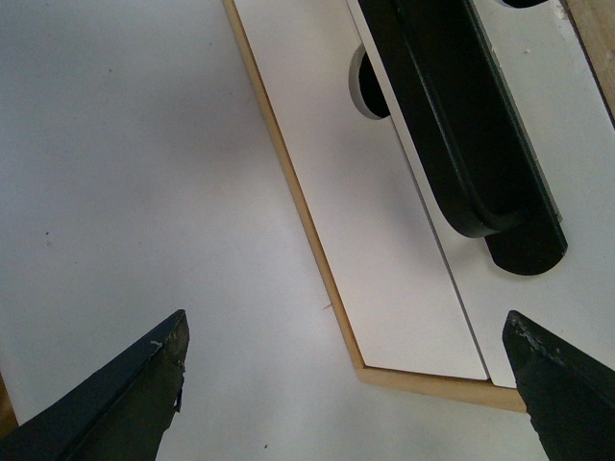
Input: How much distance separates the camera from the spot at (86, 397)?
Output: 2.7 inches.
Input: What is the direct line distance between the spot at (142, 49) and the spot at (448, 435)?
Output: 14.8 inches.
Input: The spot at (369, 236) from the spot at (303, 222), distance?
Output: 2.9 inches.
Input: What's the spatial distance between the spot at (86, 397) and the spot at (104, 48)?
Output: 9.9 inches.
Input: What distance is the spot at (448, 435) from the camera at?
Output: 12.3 inches.
Input: distance from camera to the spot at (303, 222)?
Output: 11.3 inches.
